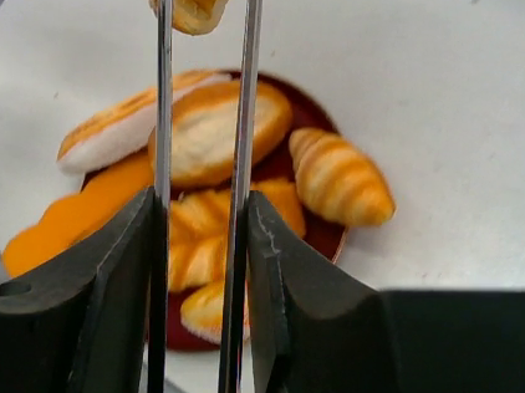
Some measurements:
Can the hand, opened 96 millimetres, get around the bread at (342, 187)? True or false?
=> True.
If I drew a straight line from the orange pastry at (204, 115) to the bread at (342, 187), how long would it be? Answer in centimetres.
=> distance from the orange pastry at (204, 115) to the bread at (342, 187) is roughly 14 centimetres
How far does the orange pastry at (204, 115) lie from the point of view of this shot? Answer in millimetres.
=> The camera is separated from the orange pastry at (204, 115) by 452 millimetres.
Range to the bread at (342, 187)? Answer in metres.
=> The estimated depth of the bread at (342, 187) from the camera is 0.39 metres.
